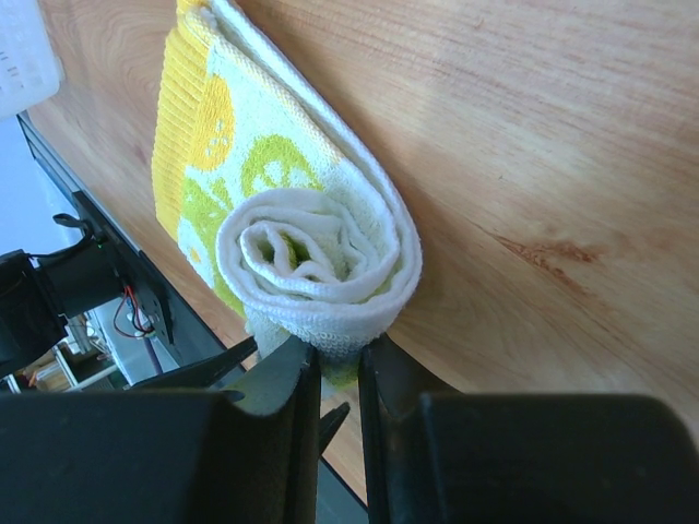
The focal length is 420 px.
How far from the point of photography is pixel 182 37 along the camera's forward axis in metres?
0.137

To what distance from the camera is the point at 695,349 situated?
0.270ft

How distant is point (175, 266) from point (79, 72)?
0.154 m

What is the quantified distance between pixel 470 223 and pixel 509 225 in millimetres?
11

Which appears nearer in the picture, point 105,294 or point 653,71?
point 653,71

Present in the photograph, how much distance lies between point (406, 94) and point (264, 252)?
56mm

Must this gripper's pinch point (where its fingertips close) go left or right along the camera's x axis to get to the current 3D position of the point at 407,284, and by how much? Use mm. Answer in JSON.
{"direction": "right", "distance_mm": 18}

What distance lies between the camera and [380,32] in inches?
4.13

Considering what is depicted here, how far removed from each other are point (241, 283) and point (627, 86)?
0.093m

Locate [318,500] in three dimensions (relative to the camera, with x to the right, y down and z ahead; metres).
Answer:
(-0.018, 0.166, 0.290)

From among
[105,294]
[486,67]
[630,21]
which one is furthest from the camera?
[105,294]

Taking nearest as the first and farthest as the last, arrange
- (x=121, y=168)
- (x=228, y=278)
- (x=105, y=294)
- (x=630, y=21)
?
(x=630, y=21) → (x=228, y=278) → (x=121, y=168) → (x=105, y=294)

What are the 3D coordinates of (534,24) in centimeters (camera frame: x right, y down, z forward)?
(3.6, -4.5, 8.0)

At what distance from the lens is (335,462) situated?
9.60 inches

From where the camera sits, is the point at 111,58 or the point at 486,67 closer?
the point at 486,67

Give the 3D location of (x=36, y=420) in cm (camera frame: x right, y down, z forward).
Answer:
(-2.4, 1.3, 3.3)

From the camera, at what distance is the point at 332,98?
12.7 centimetres

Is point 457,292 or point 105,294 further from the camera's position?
point 105,294

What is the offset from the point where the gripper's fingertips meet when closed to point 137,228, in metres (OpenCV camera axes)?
(-0.174, -0.047, 0.206)

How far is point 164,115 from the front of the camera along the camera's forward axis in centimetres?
16.6

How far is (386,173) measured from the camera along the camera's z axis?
0.123 meters

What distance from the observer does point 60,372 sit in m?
4.254

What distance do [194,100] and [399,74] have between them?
80 millimetres

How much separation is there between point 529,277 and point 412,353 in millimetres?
59

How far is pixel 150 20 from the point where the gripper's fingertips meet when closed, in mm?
162

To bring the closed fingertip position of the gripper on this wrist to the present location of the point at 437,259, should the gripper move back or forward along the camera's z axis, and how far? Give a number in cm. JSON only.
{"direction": "back", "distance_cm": 2.7}

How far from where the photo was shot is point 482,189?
0.103m
